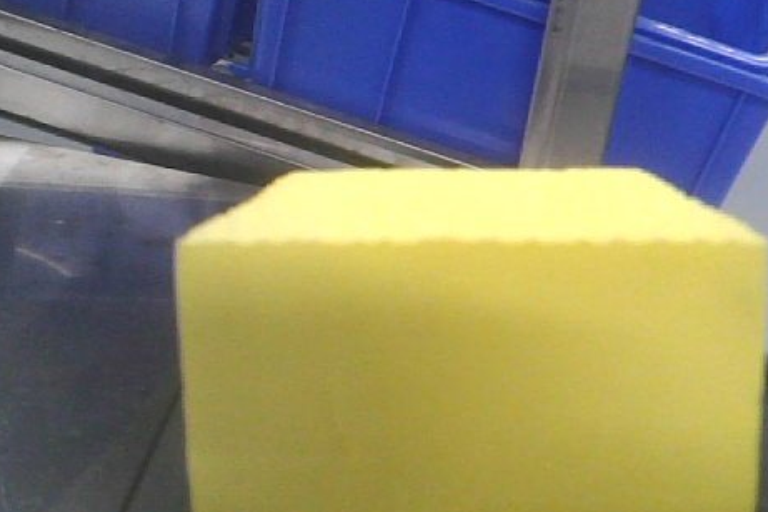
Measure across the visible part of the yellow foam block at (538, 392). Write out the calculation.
Physical size ≈ 5.6 cm
Opposite edges: (184, 392), (762, 392)
Apparent size = 762 − 184 = 578 px
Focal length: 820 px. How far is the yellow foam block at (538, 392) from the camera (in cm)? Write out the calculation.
Distance = focal length × physical size ÷ apparent size = 820 × 5.6 ÷ 578 = 7.9 cm
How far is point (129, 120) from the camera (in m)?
0.664
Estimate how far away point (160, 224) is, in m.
0.585
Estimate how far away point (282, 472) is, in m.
0.082
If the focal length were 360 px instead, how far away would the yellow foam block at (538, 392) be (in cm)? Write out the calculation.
Distance = focal length × physical size ÷ apparent size = 360 × 5.6 ÷ 578 = 3.5 cm
